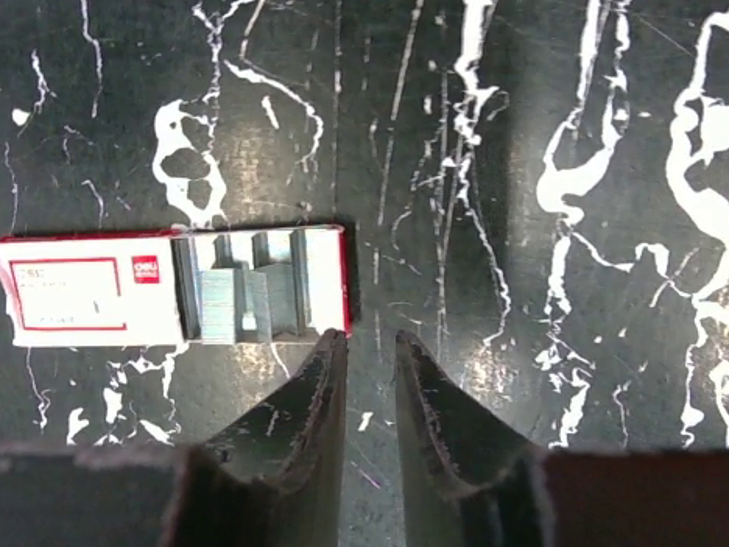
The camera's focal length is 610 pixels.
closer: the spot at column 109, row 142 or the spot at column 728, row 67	the spot at column 728, row 67
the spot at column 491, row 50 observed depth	188 mm
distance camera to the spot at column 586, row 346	207 mm
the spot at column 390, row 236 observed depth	207 mm
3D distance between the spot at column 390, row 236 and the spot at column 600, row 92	80 mm
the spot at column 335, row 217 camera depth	209 mm
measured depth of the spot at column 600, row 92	186 mm
